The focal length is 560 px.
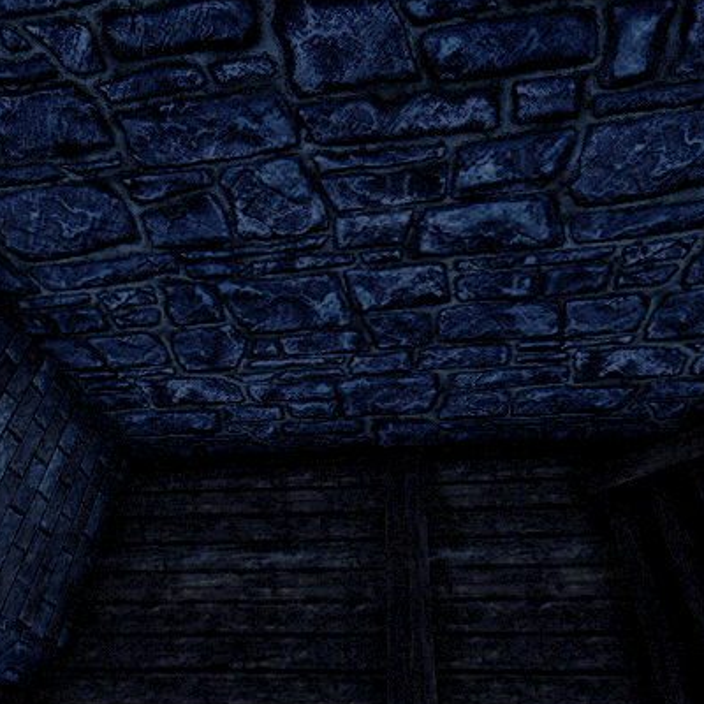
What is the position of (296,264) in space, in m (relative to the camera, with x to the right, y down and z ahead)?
(-0.36, -0.58, 3.60)

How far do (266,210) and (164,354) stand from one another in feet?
5.52

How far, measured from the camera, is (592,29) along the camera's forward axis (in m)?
2.38

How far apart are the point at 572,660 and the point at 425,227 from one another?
10.3ft

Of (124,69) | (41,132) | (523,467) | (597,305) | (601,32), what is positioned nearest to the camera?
(601,32)

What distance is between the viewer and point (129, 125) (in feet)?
9.37

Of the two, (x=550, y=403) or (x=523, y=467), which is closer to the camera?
(x=550, y=403)

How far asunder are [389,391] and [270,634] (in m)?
2.01

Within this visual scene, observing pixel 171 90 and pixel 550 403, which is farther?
pixel 550 403

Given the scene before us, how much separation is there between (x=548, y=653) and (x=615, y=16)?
4.03 m

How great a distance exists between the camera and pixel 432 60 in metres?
2.52

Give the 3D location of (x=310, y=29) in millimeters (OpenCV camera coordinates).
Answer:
(-191, -1500, 2427)

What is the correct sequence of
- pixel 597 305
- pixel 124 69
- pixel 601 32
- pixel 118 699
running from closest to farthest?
pixel 601 32 → pixel 124 69 → pixel 597 305 → pixel 118 699

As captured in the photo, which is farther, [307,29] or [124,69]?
[124,69]

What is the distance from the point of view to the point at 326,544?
4.91 m

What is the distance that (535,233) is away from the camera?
332cm

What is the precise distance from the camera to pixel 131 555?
16.7 feet

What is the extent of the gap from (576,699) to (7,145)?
16.1ft

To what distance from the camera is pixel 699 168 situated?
2.93 metres

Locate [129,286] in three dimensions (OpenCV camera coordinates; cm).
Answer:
(-151, -47, 380)

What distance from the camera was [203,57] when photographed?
255cm

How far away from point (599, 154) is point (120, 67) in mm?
2500

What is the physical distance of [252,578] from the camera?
4.84 metres
